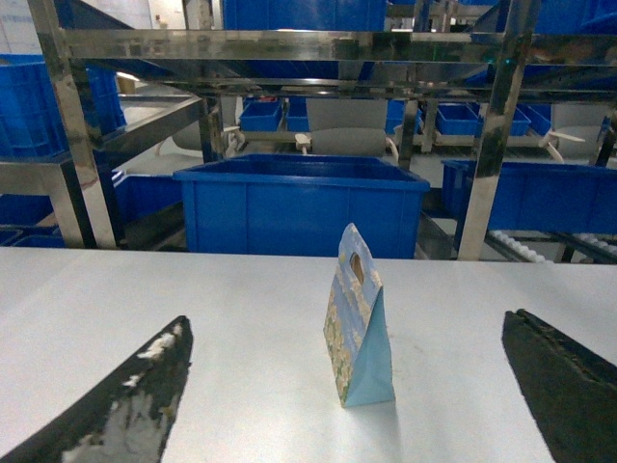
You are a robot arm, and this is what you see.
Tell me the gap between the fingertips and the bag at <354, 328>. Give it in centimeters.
29.6
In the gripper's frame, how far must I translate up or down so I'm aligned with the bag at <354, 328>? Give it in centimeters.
down: 20.2
